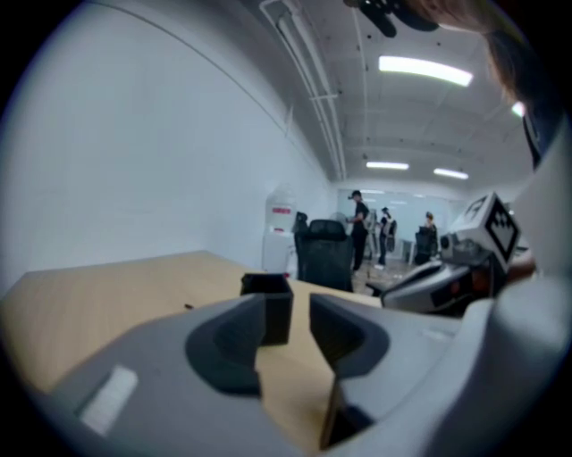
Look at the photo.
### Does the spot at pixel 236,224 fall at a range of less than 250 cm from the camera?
Yes.

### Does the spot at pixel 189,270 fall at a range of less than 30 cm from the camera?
No.

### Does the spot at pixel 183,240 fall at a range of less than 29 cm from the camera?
No.

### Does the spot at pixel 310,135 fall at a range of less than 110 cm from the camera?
No.

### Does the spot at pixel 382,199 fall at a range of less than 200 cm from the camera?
No.

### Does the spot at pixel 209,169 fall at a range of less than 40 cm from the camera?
No.

